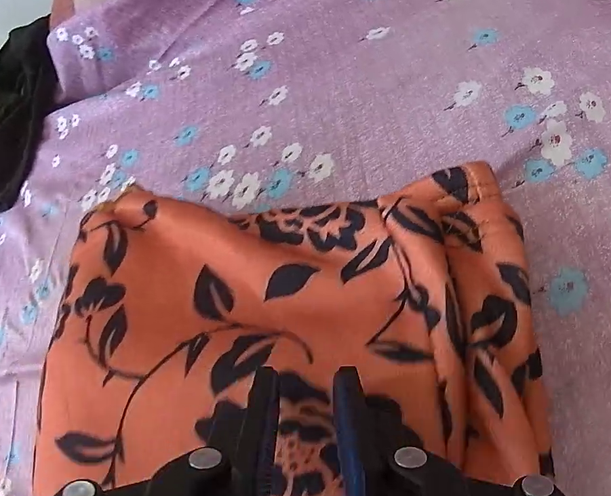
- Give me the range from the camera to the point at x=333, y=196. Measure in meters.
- 0.249 meters
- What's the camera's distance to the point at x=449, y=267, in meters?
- 0.142 meters
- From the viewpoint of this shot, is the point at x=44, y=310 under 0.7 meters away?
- yes
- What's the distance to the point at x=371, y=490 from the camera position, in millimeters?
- 71 millimeters
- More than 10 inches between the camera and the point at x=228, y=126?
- yes
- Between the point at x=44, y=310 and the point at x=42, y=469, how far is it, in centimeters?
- 21.2 centimeters
